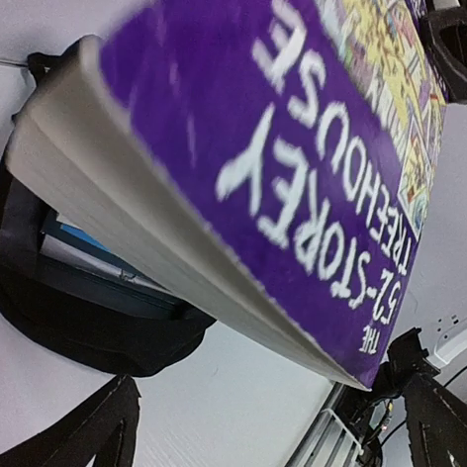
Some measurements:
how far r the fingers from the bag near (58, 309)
Around 20.6 cm.
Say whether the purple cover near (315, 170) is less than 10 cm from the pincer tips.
Yes.
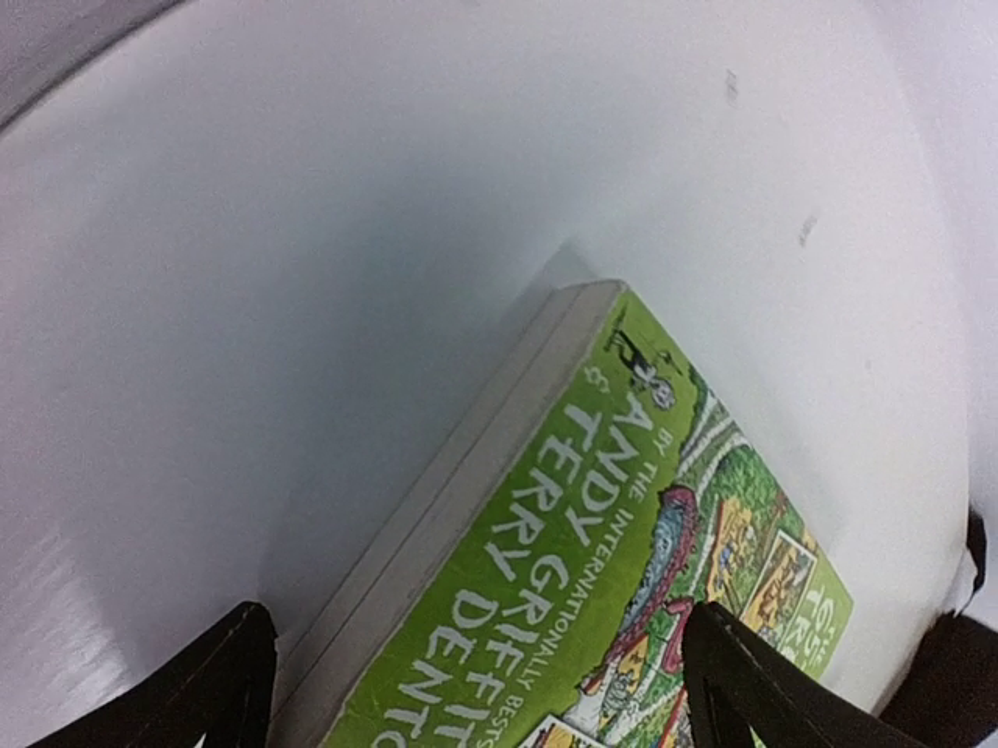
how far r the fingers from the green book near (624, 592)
Around 3.0 cm.
